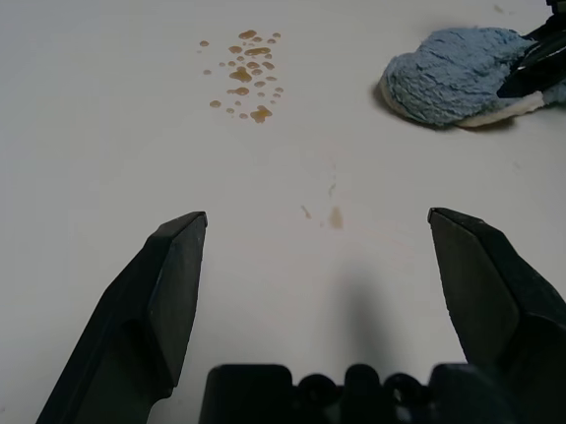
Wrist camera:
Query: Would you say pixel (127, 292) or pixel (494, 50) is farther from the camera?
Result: Pixel (494, 50)
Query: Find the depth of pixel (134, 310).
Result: Around 7.7 cm
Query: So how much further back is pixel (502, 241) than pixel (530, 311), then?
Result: Around 2.2 cm
